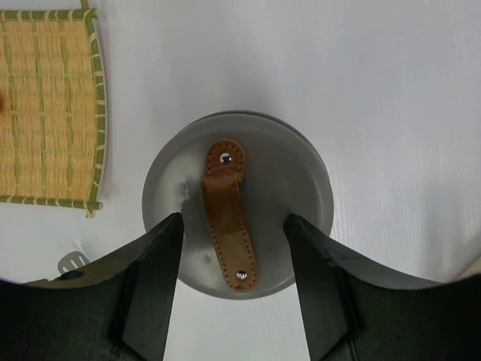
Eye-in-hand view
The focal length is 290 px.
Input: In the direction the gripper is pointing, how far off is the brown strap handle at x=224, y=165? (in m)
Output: 0.021 m from the fingertips.
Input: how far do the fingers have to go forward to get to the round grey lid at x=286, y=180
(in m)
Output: Roughly 0.017 m ahead of the tips.
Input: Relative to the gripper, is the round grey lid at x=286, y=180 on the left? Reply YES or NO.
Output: NO
